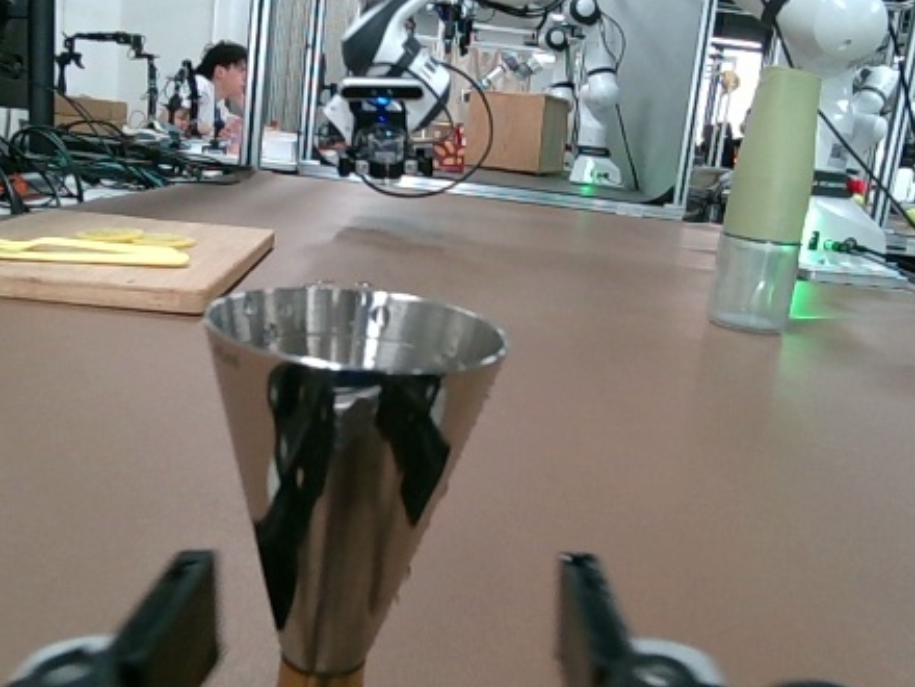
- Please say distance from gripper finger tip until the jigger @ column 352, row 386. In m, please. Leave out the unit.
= 0.078
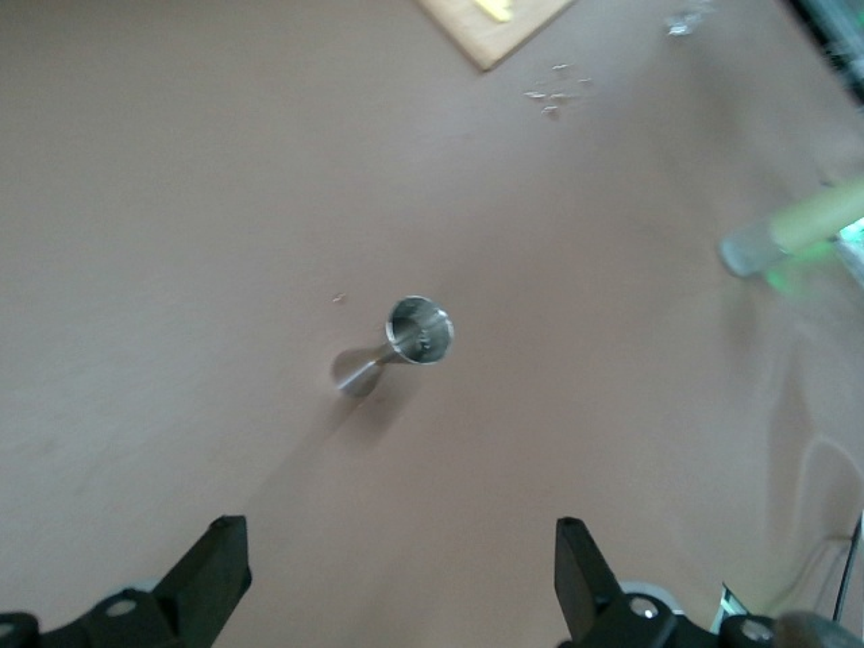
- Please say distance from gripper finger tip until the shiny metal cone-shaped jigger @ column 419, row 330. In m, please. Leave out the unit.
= 0.205
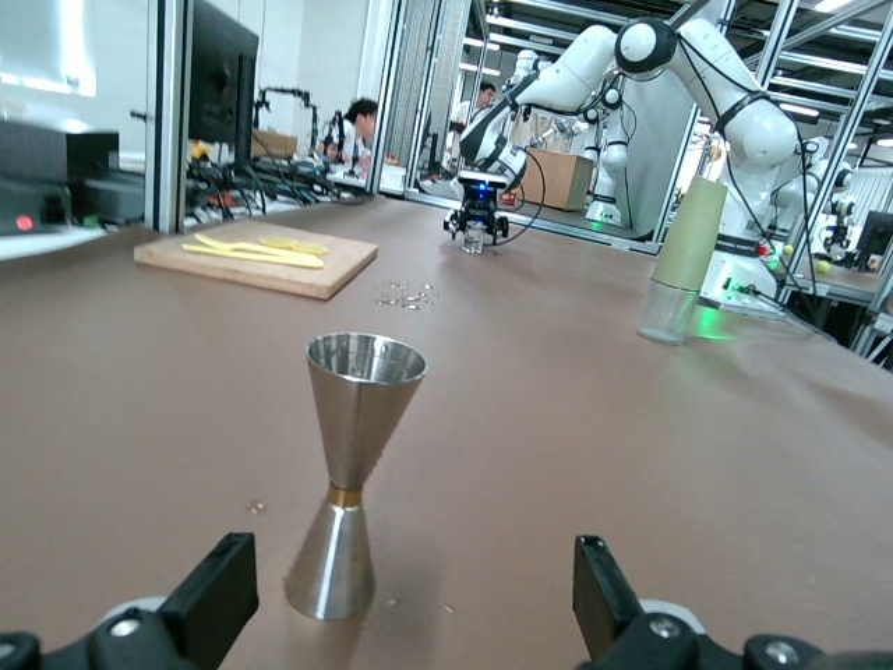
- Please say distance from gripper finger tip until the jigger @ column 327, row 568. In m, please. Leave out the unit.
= 0.090
